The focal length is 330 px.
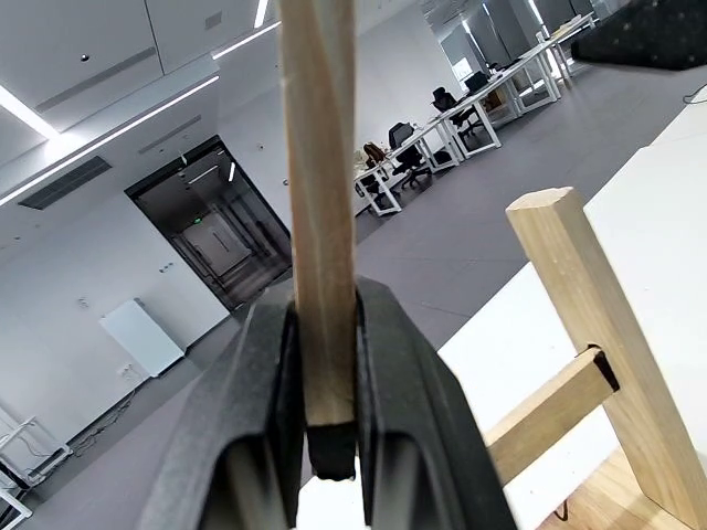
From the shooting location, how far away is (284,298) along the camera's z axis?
7.6cm

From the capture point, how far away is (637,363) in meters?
0.181

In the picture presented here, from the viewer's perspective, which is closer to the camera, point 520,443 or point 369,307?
point 369,307

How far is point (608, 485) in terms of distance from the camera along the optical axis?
0.245 m

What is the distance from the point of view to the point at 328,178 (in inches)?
2.53

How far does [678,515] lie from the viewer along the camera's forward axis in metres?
0.199

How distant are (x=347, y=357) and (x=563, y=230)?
152mm

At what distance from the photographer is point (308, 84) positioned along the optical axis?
61mm

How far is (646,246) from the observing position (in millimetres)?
459

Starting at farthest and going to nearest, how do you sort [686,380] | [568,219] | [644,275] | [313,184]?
[644,275] > [686,380] > [568,219] > [313,184]

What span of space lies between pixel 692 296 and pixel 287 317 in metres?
0.471

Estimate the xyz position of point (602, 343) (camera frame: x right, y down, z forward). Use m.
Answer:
(0.143, 0.037, 0.188)

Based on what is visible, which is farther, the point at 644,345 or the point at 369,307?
the point at 644,345

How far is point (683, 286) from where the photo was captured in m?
0.370

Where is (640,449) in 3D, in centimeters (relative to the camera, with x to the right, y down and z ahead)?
(17.8, 10.5, 20.3)

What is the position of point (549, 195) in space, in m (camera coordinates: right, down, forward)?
(0.105, -0.043, 0.176)

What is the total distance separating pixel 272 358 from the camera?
0.207 ft

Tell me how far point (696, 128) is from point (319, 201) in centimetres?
94.0

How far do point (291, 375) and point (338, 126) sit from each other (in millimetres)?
49

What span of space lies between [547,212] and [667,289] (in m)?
0.336

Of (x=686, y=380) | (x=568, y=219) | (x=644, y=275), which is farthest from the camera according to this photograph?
(x=644, y=275)

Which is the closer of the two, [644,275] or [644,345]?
[644,345]

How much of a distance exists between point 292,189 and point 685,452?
0.263m
